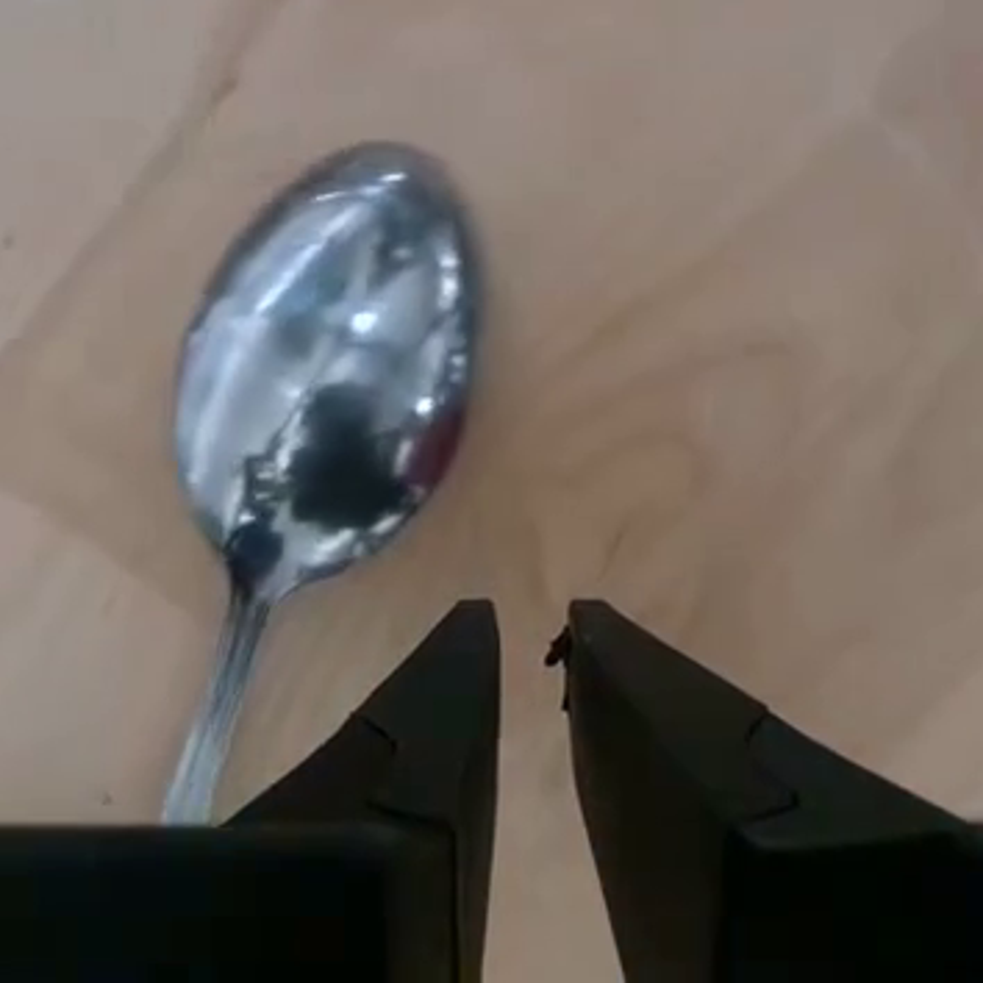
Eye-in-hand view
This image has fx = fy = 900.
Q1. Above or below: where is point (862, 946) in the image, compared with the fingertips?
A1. Point (862, 946) appears below the fingertips in the image.

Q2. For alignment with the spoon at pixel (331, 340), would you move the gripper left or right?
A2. Left.

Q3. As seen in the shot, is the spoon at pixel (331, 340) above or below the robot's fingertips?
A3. In the shot, the spoon at pixel (331, 340) is above the robot's fingertips.

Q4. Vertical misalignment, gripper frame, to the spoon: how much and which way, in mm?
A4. That's 33 mm up, gripper frame.

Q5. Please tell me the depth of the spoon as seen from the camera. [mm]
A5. I'd say 119 mm.

